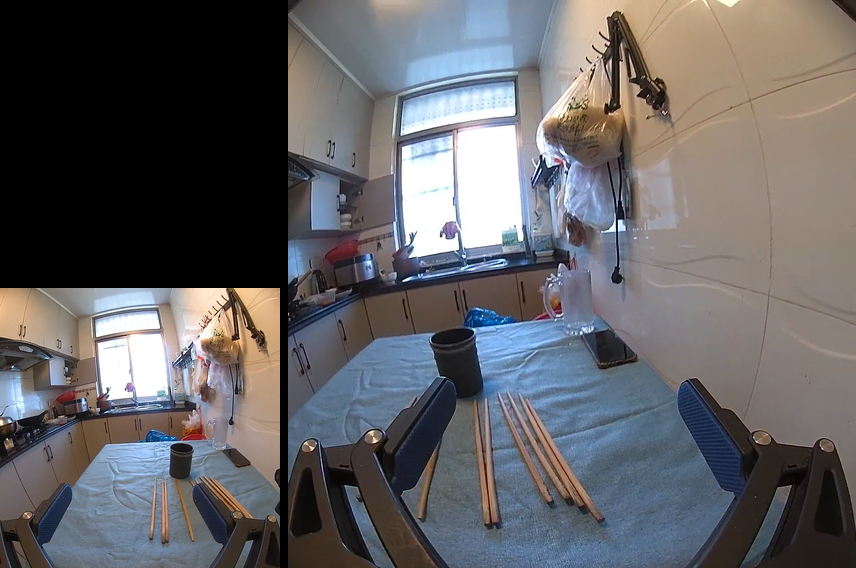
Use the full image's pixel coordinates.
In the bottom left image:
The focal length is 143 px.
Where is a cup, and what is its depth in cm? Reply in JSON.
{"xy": [180, 460], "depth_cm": 43.1}
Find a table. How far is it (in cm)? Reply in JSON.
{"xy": [97, 548], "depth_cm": 23.2}
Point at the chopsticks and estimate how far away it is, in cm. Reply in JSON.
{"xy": [164, 511], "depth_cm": 32.7}
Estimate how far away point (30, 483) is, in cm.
83.0
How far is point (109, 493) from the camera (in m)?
0.416
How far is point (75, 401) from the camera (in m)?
1.641
